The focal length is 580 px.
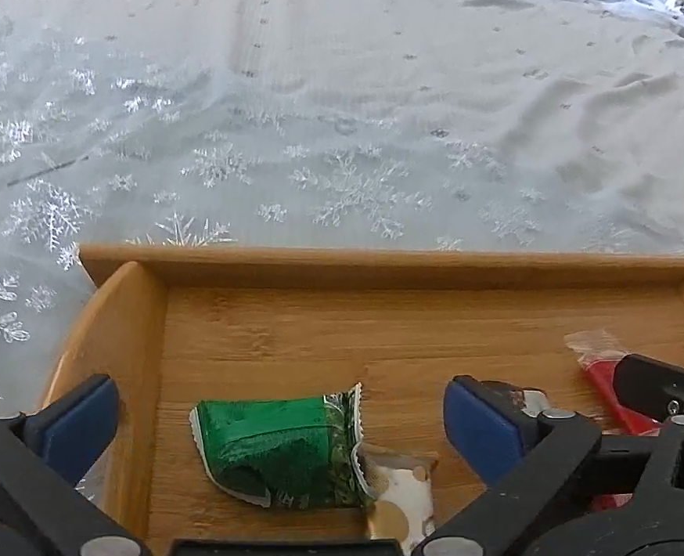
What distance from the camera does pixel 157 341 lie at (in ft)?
0.776

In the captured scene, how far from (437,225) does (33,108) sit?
308 millimetres

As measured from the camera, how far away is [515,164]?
0.408 metres

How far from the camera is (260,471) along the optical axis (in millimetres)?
180

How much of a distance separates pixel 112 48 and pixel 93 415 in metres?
0.465

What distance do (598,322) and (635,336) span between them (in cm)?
2.4

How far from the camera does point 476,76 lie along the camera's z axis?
53.5 cm

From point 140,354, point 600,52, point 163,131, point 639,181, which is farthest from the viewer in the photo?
point 600,52

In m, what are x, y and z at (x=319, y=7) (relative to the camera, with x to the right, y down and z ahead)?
(-0.022, -0.326, 0.655)

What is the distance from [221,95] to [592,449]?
0.394 m

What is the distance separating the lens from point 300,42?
0.553 m

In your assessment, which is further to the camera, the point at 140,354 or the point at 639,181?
the point at 639,181

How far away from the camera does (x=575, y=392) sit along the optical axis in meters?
0.251

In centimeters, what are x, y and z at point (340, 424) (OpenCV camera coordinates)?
(0.0, 4.9, 19.3)

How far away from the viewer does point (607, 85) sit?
58.5cm

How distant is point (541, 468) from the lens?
0.271ft

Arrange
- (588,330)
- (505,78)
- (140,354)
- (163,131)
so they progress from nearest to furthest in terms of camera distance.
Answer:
(140,354) → (588,330) → (163,131) → (505,78)

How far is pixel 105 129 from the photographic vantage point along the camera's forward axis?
0.370 m

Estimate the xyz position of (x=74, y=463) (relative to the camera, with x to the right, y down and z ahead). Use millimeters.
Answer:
(-58, 42, 114)

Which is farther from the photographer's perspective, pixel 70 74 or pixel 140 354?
pixel 70 74

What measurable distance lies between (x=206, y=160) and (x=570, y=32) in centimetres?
62.3

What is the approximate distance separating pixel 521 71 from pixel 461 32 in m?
0.119

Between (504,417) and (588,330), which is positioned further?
(588,330)
